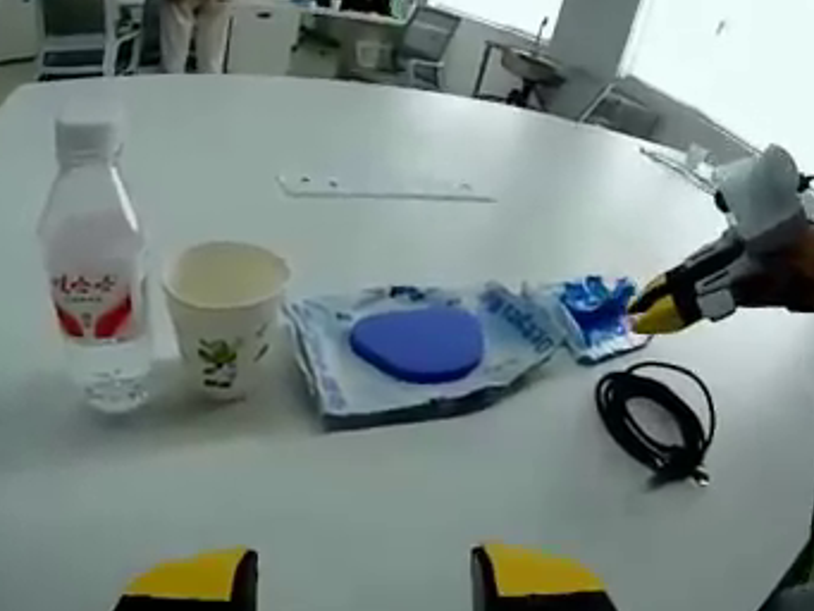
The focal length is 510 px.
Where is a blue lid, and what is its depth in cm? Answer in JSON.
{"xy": [416, 340], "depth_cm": 36.8}
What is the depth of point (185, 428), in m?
0.280
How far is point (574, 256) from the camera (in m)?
0.571
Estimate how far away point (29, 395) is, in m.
0.268
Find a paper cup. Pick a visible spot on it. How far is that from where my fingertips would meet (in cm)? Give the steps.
Where the fingertips would meet: at (355, 525), depth ~ 12.4 cm
Paper cup: at (223, 313), depth ~ 25.4 cm
Forward = object depth - fingertip depth = 25.4 - 12.4 = 13.0 cm
Right of the fingertips ~ -7.1 cm
Down from the fingertips ~ -5.9 cm
Straight-line distance = sqrt(forward**2 + right**2 + down**2) = sqrt(13.0**2 + (-7.1)**2 + (-5.9)**2) = 15.9 cm
